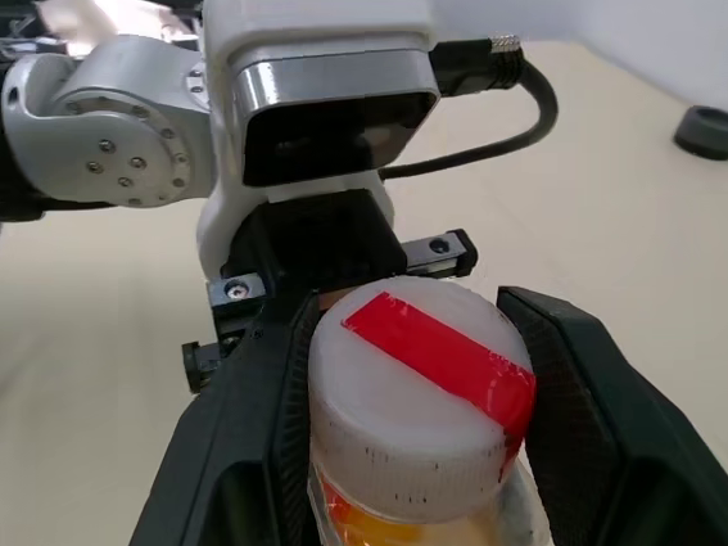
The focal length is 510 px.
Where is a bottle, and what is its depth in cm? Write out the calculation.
Location: (423, 382)
Edges: (311, 422), (528, 420)
Size in pixels = sqrt((528 - 311)^2 + (422 - 420)^2) = 217 px
Real size ≈ 3.3 cm
Depth = focal length * real size / size in pixels = 510 * 3.3 / 217 = 7.8 cm
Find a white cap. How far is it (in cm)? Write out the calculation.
Location: (403, 449)
Edges: (309, 371), (497, 422)
Size in pixels = sqrt((497 - 309)^2 + (422 - 371)^2) = 195 px
Real size ≈ 3.0 cm
Depth = focal length * real size / size in pixels = 510 * 3.0 / 195 = 7.8 cm
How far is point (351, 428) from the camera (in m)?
0.07
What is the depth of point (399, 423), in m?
0.07
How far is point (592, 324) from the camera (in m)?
0.08
